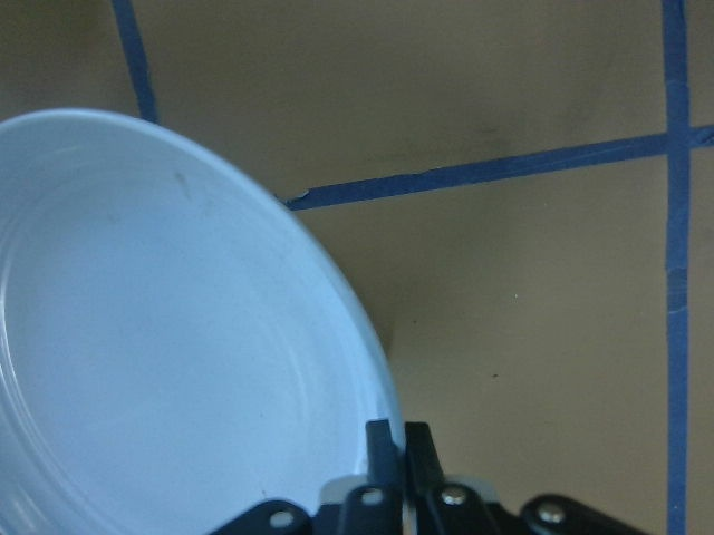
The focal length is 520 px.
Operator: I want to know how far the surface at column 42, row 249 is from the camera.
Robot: about 7.3 in
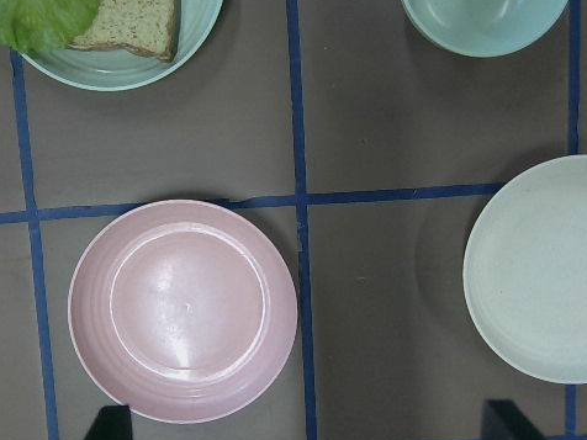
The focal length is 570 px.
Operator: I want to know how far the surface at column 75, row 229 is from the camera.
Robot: about 19.8 in
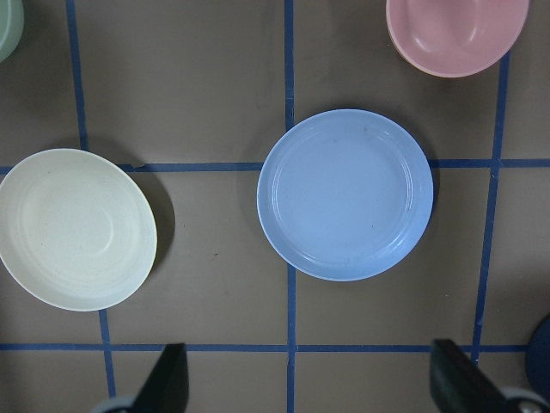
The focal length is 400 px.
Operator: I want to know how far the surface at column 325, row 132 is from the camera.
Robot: about 17.9 in
